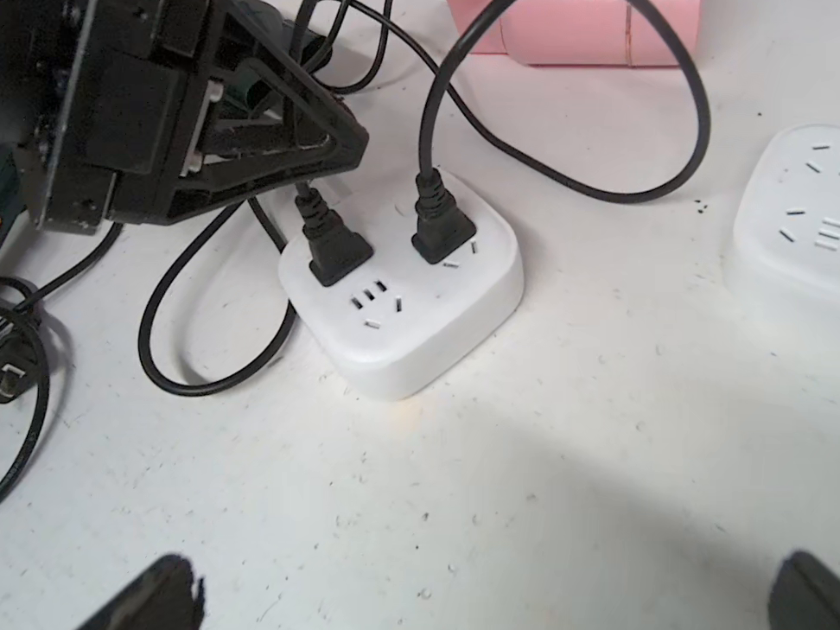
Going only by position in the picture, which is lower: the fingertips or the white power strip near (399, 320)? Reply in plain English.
The fingertips are lower in the picture.

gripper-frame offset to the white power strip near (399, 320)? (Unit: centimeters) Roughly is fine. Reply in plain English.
Move 4 cm to the left, 5 cm down and 14 cm forward.

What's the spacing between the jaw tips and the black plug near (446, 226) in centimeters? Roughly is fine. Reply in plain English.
Distance is 17 cm.

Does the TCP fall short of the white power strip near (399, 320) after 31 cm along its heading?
no

